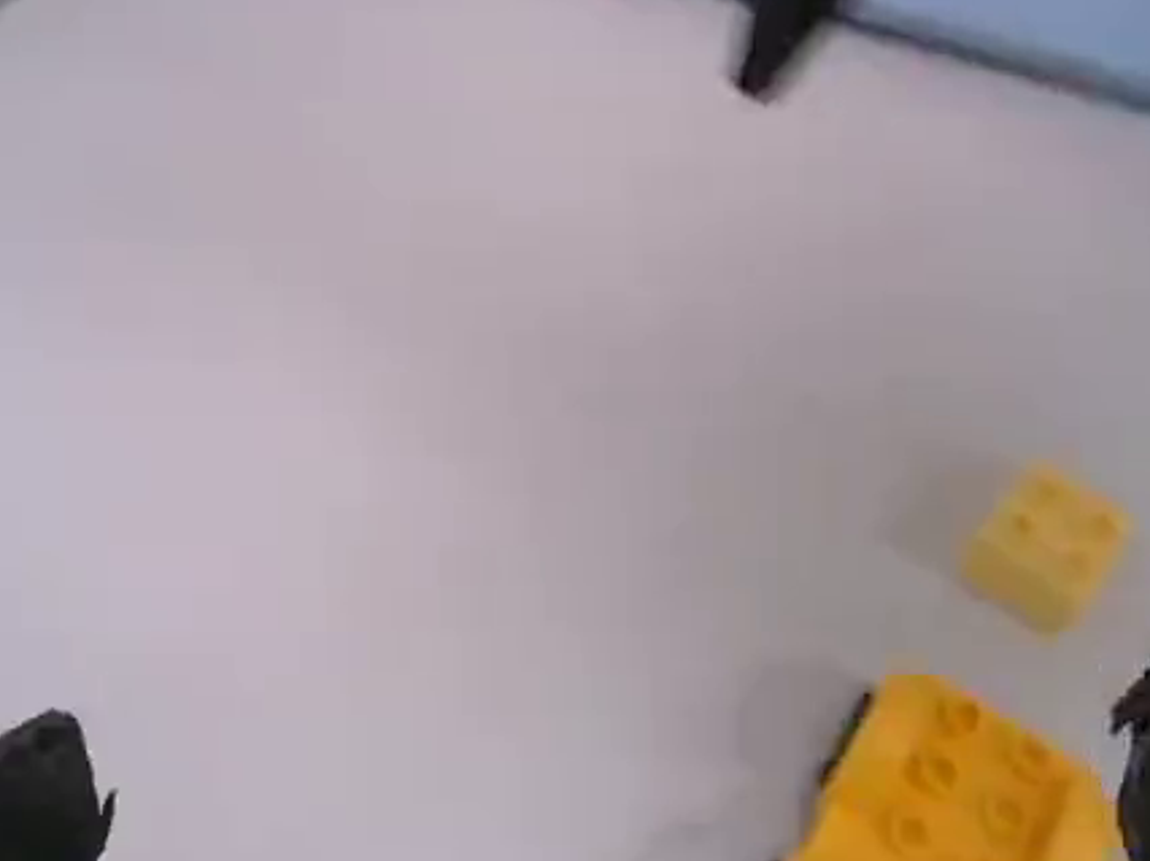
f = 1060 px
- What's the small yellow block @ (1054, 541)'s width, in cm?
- Around 3.2 cm
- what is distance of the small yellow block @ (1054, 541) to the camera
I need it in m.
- Around 0.276 m
